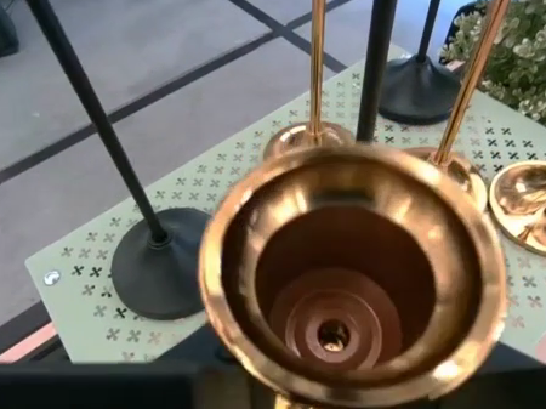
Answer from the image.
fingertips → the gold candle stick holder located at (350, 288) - 1.0 in.
